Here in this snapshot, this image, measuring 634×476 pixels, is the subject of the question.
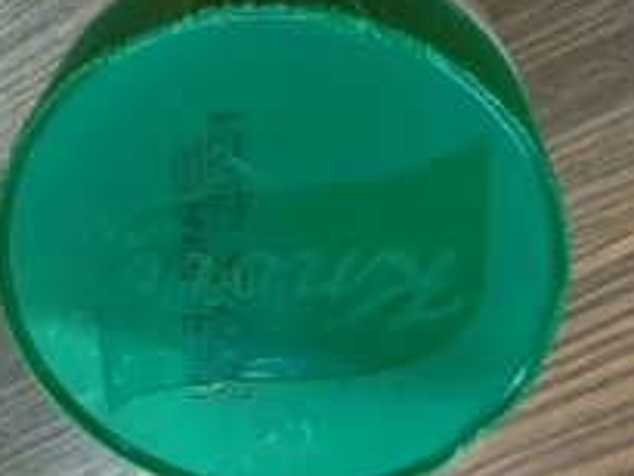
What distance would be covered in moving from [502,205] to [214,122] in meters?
0.03

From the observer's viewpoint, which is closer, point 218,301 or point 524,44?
point 218,301

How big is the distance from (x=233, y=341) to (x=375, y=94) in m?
0.04

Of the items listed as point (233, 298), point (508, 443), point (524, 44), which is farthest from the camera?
point (508, 443)

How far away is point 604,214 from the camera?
20.5 cm

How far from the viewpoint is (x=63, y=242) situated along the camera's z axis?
0.375 feet

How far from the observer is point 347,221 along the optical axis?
0.11 meters

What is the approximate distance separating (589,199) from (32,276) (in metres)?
0.12

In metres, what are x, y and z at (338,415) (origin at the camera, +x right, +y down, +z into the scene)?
(0.002, 0.021, 0.125)

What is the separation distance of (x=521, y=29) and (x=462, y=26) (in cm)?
7.5

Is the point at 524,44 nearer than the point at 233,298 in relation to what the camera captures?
No

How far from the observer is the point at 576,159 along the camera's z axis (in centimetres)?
19.9

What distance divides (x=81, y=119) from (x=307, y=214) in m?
0.03

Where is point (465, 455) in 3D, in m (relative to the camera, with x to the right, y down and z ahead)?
(0.032, 0.048, 0.235)

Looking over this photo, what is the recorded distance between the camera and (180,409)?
125mm

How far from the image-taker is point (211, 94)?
10.5 centimetres

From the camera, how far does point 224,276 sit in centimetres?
11.6

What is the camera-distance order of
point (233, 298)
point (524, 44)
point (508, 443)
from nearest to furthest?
point (233, 298) → point (524, 44) → point (508, 443)

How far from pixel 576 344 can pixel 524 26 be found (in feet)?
0.23

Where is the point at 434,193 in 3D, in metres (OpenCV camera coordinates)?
(0.012, -0.005, 0.110)

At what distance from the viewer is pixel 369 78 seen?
10.4 centimetres

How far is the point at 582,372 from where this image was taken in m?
0.22
